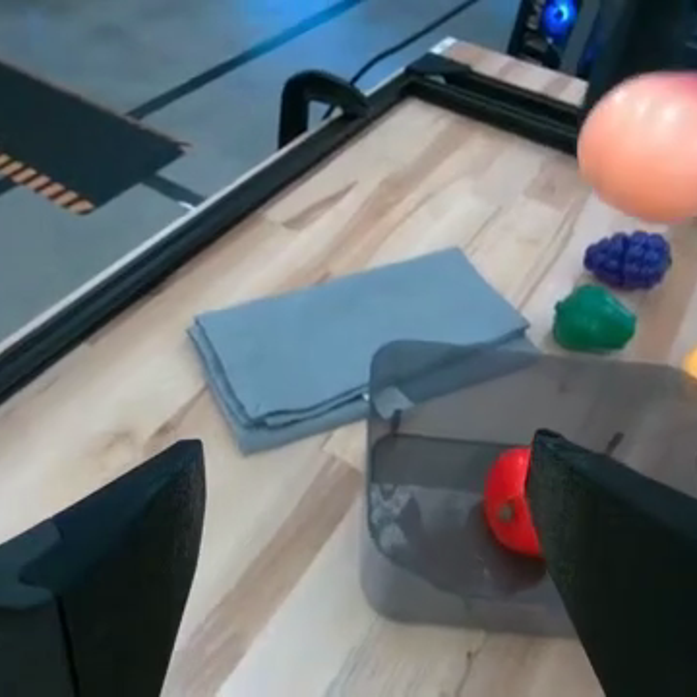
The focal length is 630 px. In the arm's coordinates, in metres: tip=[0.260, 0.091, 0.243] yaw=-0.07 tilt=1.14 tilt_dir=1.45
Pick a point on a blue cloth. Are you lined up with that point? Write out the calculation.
Blue cloth: at (287, 347)
Where the gripper would land, going straight down: below the picture
Offset right in the picture ≈ -0.001 m
Offset up in the picture ≈ 0.256 m
Picture right, in the arm's axes = (cos(yaw), sin(yaw)) = (cos(-0.07), sin(-0.07)) = (0.998, -0.070)
Picture up, in the arm's axes = (-sin(yaw), cos(yaw)) = (0.070, 0.998)
Move = offset right * picture right + offset up * picture up = -0.001 * (0.998, -0.070) + 0.256 * (0.070, 0.998) = (0.017, 0.256) m
New position = tip + move = (0.260, 0.091) + (0.017, 0.256) = (0.277, 0.347) m
Length of the move = sqrt(0.017^2 + 0.256^2) = 0.257 m
Lined up (within 0.02 m)? 0.257 >= 0.02, so no
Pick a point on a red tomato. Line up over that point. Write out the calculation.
Red tomato: at (506, 510)
Where the gripper would land, going straight down: below the picture
Offset right in the picture ≈ 0.120 m
Offset up in the picture ≈ 0.119 m
Picture right, in the arm's axes = (cos(yaw), sin(yaw)) = (cos(-0.07), sin(-0.07)) = (0.998, -0.070)
Picture up, in the arm's axes = (-sin(yaw), cos(yaw)) = (0.070, 0.998)
Move = offset right * picture right + offset up * picture up = 0.120 * (0.998, -0.070) + 0.119 * (0.070, 0.998) = (0.128, 0.110) m
New position = tip + move = (0.260, 0.091) + (0.128, 0.110) = (0.388, 0.201) m
Length of the move = sqrt(0.128^2 + 0.110^2) = 0.169 m
Lined up before moving (within 0.02 m)? 0.169 >= 0.02, so no
